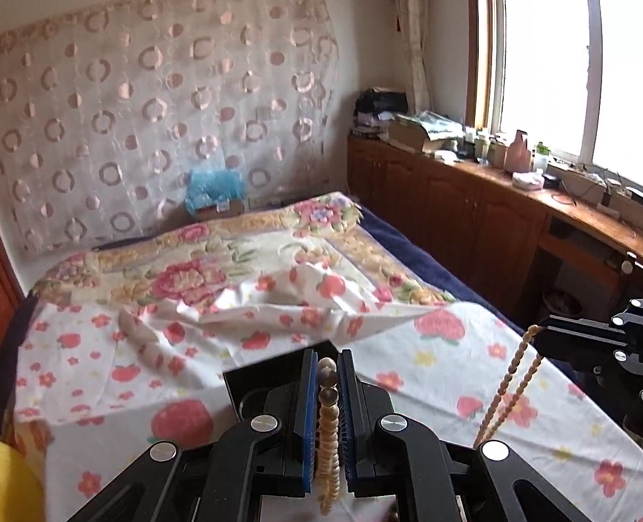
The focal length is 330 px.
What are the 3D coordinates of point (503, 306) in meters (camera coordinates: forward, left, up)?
(1.406, -0.886, -0.214)

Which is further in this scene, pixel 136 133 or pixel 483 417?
pixel 136 133

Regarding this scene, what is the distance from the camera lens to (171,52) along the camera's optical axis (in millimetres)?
1456

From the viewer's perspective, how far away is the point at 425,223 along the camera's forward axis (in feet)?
5.820

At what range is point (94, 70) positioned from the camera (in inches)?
50.02

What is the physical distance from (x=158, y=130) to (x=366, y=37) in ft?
5.033

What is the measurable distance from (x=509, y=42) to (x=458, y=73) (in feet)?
1.353

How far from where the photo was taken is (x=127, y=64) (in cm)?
136.0

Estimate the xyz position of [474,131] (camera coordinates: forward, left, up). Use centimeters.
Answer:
(167.8, -89.9, 78.0)

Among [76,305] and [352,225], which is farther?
[352,225]

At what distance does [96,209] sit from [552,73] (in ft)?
9.069

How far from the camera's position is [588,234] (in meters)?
1.014

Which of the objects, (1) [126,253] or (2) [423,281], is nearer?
(2) [423,281]

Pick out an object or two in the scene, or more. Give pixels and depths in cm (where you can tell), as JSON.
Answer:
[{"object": "window", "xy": [589, 71]}, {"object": "pearl necklace", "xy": [329, 448]}, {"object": "floral sheet", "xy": [143, 385], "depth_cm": 62.8}, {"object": "wooden counter", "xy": [568, 204], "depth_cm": 109.3}, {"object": "strand hanging", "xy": [505, 389]}]

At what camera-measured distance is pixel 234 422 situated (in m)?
0.322

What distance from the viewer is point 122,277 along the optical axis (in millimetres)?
1057

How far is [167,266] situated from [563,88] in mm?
2112

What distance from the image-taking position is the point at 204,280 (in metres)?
1.054
